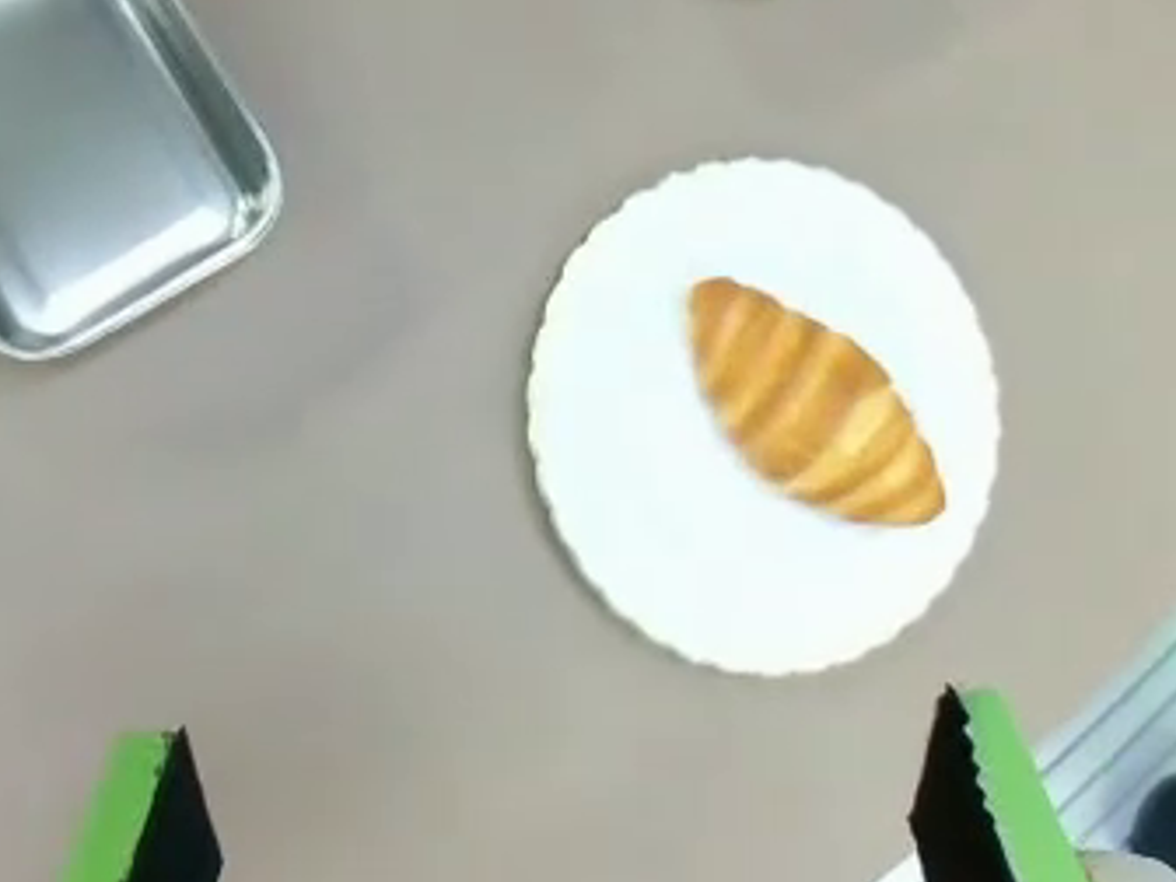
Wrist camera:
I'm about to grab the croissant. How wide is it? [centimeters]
about 6.6 cm
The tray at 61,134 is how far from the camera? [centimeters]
about 49.2 cm
